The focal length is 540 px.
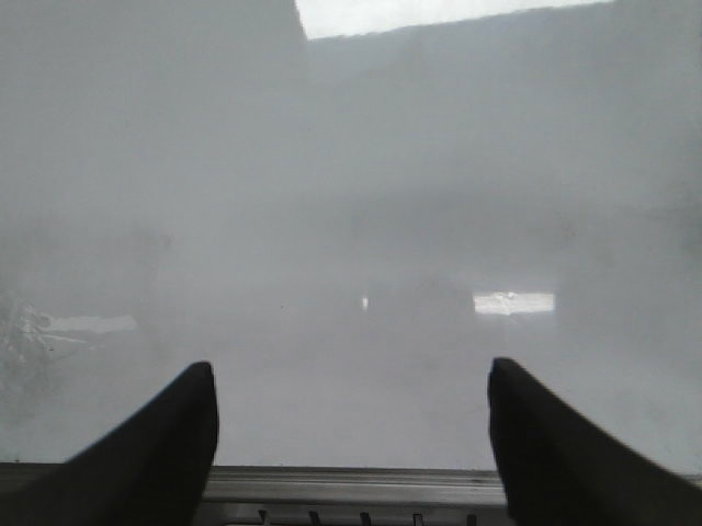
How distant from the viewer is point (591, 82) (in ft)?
0.955

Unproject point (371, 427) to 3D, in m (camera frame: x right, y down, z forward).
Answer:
(0.009, 0.101, 0.308)

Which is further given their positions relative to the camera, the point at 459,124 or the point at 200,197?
the point at 200,197

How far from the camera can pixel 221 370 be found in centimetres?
32.1

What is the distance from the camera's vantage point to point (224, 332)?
32.1 cm

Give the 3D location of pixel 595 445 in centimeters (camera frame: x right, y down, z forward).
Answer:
(3.5, 2.9, 8.0)

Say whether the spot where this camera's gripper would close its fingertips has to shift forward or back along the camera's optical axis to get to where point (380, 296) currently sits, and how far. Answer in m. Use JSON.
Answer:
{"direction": "forward", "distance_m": 0.190}

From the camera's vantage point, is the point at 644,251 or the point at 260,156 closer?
the point at 644,251

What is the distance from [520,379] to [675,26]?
0.269 m

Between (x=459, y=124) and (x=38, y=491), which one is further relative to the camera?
(x=459, y=124)

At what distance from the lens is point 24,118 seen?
13.30 inches

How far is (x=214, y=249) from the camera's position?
0.321 m

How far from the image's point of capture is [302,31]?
312mm

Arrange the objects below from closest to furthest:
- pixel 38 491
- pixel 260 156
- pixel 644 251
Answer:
pixel 38 491, pixel 644 251, pixel 260 156

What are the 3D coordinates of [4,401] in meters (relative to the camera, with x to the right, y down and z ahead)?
(-0.222, 0.095, 0.343)

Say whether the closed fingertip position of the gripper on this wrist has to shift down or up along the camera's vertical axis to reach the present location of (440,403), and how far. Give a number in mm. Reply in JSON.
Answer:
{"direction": "down", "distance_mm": 54}

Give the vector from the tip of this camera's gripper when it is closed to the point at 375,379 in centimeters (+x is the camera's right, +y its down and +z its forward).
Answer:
(1.1, 4.2, 19.0)

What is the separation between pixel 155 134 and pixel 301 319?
0.143 meters

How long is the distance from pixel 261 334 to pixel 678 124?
0.256 meters

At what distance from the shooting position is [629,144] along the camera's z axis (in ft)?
0.947

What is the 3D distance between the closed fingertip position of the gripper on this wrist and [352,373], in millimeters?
196

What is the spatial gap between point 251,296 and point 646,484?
268mm

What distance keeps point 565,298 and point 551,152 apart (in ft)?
0.262

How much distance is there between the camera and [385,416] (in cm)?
30.7

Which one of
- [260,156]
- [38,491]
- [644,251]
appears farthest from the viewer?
[260,156]

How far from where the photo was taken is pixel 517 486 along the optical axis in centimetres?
9.6
